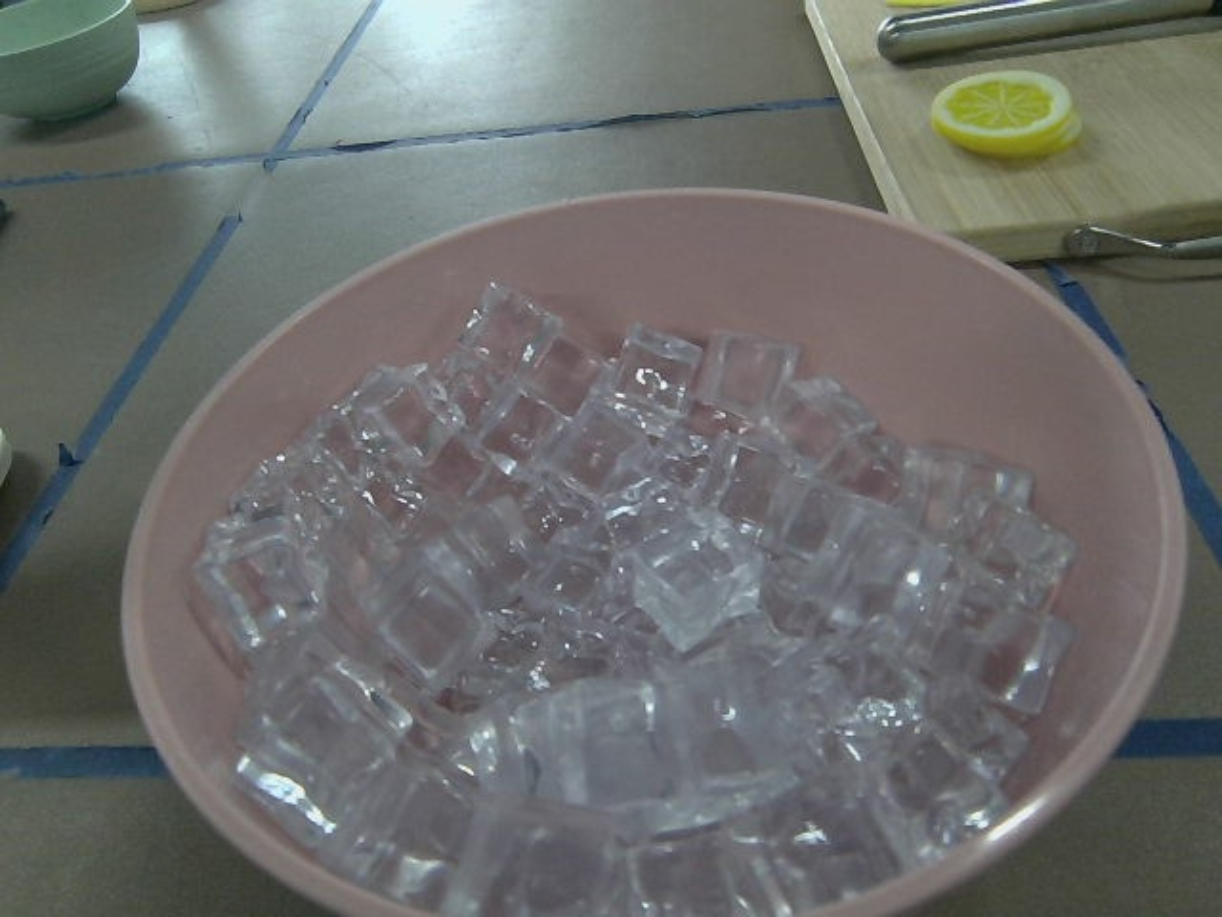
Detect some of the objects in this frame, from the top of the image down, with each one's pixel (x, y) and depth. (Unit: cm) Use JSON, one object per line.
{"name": "light green bowl", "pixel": [60, 60], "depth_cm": 58.6}
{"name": "yellow lemon slice", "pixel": [997, 113], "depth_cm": 40.3}
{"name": "wooden cutting board", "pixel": [1148, 159], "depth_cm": 38.9}
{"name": "metal utensil", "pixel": [1087, 239], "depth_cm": 36.2}
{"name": "clear ice cube", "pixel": [508, 331], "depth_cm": 24.9}
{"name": "pink bowl", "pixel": [944, 341], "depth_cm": 22.4}
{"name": "clear ice cube", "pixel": [655, 369], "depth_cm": 25.5}
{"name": "clear ice cube", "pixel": [741, 373], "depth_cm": 24.7}
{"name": "clear ice cube", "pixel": [566, 373], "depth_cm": 25.2}
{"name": "clear ice cube", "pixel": [409, 413], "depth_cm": 23.7}
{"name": "clear ice cube", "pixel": [818, 415], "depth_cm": 23.6}
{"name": "clear ice cube", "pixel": [585, 455], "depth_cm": 24.5}
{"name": "clear ice cube", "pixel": [936, 480], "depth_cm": 21.3}
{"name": "clear ice cube", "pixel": [1026, 553], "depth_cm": 19.1}
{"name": "clear ice cube", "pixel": [694, 577], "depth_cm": 20.9}
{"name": "clear ice cube", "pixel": [254, 581], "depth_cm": 18.8}
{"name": "clear ice cube", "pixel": [403, 835], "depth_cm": 15.1}
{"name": "clear ice cube", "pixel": [520, 858], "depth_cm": 14.4}

